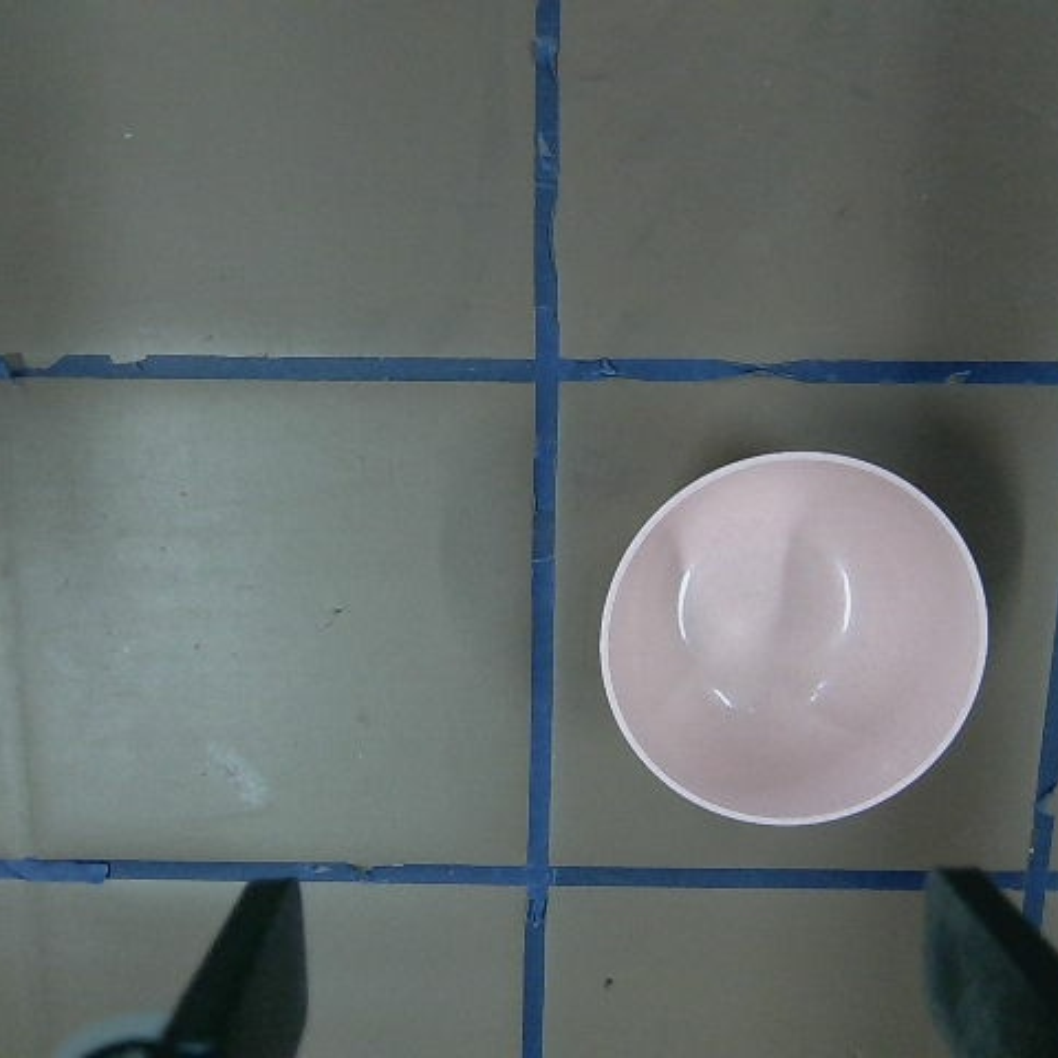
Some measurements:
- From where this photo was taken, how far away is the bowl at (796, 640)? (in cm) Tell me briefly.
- It's 46 cm away.
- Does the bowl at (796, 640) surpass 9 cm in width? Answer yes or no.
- Yes.
